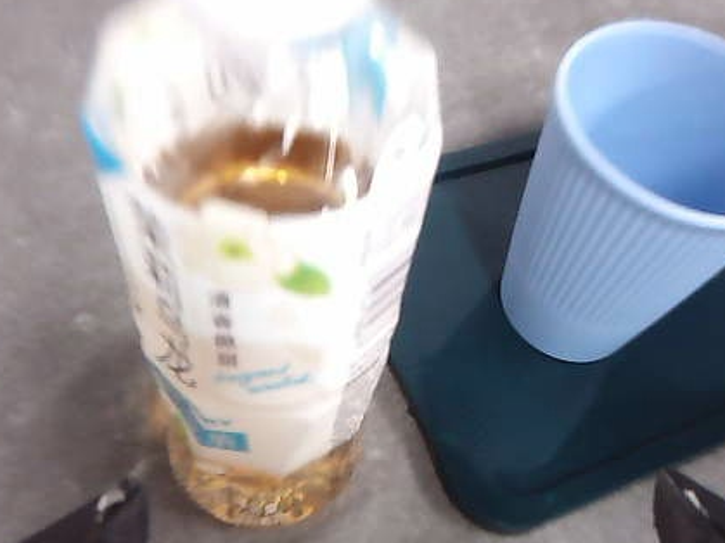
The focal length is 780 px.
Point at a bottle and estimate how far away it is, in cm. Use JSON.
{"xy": [262, 116], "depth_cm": 12.3}
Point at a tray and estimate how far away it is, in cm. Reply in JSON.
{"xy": [532, 433], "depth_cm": 29.7}
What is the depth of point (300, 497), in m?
0.244
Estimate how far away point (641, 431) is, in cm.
30.5
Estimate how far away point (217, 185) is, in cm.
12.5
